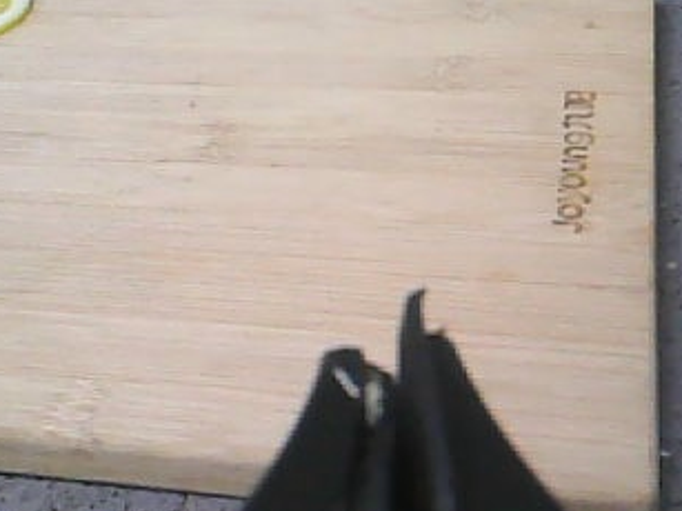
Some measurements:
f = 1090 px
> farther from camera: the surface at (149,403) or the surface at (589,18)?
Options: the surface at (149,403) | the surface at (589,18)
the surface at (589,18)
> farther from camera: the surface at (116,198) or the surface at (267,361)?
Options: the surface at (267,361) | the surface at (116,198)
the surface at (116,198)
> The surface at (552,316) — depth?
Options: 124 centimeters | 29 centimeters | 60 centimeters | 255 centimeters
29 centimeters
